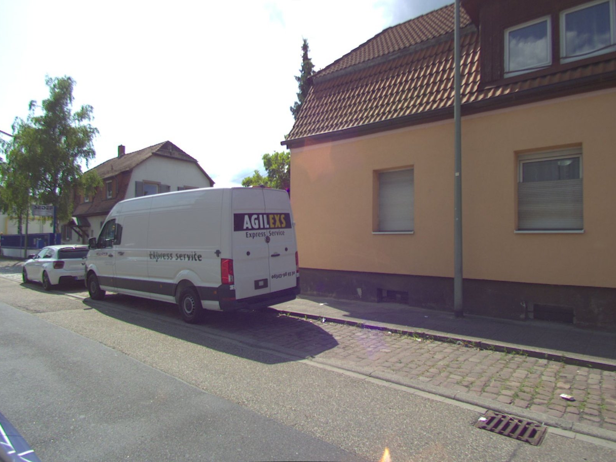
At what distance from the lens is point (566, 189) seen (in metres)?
6.83

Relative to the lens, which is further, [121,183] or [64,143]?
[121,183]

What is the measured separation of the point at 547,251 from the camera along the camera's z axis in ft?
22.2

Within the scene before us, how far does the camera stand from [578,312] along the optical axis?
6.75 m

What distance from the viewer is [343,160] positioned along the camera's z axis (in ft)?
31.2

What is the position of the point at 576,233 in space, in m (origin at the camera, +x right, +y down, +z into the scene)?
(4.46, 0.03, 6.48)

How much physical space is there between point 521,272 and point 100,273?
9497mm

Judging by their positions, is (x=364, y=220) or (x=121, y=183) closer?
(x=364, y=220)

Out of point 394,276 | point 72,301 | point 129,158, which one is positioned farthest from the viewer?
point 129,158

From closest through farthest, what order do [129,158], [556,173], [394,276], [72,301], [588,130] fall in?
1. [588,130]
2. [556,173]
3. [394,276]
4. [72,301]
5. [129,158]

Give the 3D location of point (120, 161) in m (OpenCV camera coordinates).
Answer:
(-17.74, -6.36, 35.87)

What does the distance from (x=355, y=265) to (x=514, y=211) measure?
357 centimetres

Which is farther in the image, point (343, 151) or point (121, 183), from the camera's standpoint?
point (121, 183)

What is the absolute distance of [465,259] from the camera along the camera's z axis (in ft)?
24.3

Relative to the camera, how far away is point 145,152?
33.6m

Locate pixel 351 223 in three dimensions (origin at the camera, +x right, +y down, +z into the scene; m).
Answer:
(1.06, -0.18, 9.31)

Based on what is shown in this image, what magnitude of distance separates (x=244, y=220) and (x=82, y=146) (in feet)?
81.2

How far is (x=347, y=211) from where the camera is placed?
9.41 metres

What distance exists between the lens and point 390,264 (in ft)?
28.4

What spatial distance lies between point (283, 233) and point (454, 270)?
3.49m

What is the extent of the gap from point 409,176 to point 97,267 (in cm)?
801

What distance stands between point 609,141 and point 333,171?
5.41m

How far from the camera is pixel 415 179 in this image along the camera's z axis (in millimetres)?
8626
